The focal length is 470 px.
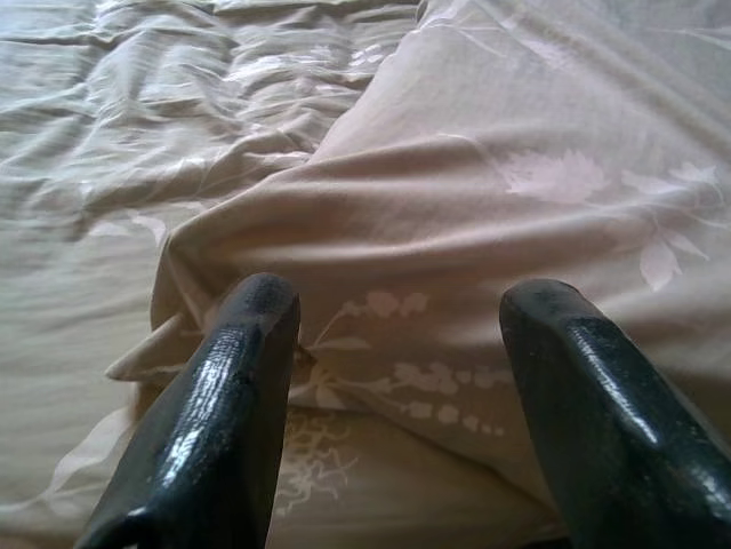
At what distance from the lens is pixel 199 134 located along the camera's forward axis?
43.3cm

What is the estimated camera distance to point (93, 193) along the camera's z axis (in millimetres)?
377

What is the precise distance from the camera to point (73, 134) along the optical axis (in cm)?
42.1

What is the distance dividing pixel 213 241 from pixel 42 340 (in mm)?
153

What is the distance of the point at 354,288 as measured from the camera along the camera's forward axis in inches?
9.48

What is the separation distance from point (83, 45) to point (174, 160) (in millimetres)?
232

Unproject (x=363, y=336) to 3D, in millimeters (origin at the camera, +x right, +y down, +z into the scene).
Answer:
(-1, 35, 253)

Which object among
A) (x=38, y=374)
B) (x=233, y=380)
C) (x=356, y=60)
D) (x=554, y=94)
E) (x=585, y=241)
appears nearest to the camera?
(x=233, y=380)

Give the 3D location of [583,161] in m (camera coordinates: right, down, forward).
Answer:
(0.137, -0.069, 0.286)

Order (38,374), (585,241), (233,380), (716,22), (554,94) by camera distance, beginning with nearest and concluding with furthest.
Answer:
(233,380) < (585,241) < (38,374) < (554,94) < (716,22)

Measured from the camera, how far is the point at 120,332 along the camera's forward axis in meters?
0.308

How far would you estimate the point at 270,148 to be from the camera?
42.7cm

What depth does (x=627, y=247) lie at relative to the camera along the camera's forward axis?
0.787ft

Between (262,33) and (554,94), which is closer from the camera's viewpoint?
(554,94)

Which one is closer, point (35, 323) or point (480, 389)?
point (480, 389)

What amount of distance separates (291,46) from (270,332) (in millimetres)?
557

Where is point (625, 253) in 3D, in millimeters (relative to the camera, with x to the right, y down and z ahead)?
(136, -10, 238)

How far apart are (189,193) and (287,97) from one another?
0.546 feet

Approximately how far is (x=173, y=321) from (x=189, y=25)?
437 millimetres

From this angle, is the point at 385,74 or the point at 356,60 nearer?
the point at 385,74

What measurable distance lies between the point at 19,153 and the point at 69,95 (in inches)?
3.55

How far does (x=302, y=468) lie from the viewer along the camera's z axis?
26.7 cm

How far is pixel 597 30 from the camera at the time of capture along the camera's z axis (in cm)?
39.9
